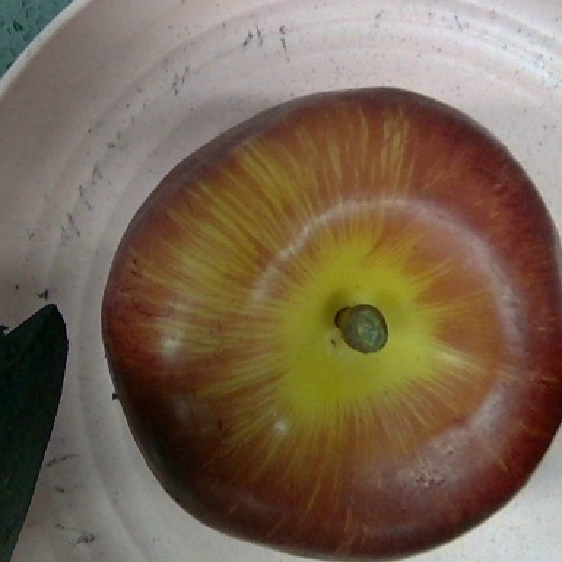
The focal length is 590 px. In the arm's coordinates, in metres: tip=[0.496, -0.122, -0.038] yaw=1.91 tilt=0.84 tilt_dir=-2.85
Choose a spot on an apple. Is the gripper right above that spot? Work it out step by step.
Apple: at (345, 329)
Spot straight below the gripper: (307, 326)
Error right in the image ≈ 0.002 m
Error up in the image ≈ -0.004 m
Image right, in the arm's axes = (cos(yaw), sin(yaw)) = (cos(1.91), sin(1.91)) = (-0.333, 0.943)
Image up, in the arm's axes = (-sin(yaw), cos(yaw)) = (-0.943, -0.333)
Move = error right * image right + error up * image up = 0.002 * (-0.333, 0.943) + (-0.004) * (-0.943, -0.333) = (0.003, 0.003) m
Goal = tip + move = (0.496, -0.122) + (0.003, 0.003) = (0.499, -0.119) m
Distance to move = sqrt(0.003^2 + 0.003^2) = 0.004 m
Lined up (within 0.02 m)? 0.004 < 0.02, so yes
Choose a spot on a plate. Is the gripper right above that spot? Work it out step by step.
Plate: at (222, 53)
Spot straight below the gripper: (307, 326)
Error right in the image ≈ -0.015 m
Error up in the image ≈ 0.073 m
Image right, in the arm's axes = (cos(yaw), sin(yaw)) = (cos(1.91), sin(1.91)) = (-0.333, 0.943)
Image up, in the arm's axes = (-sin(yaw), cos(yaw)) = (-0.943, -0.333)
Move = error right * image right + error up * image up = -0.015 * (-0.333, 0.943) + 0.073 * (-0.943, -0.333) = (-0.064, -0.038) m
Goal = tip + move = (0.496, -0.122) + (-0.064, -0.038) = (0.432, -0.160) m
Distance to move = sqrt((-0.064)^2 + (-0.038)^2) = 0.074 m
Lined up (within 0.02 m)? 0.074 >= 0.02, so no
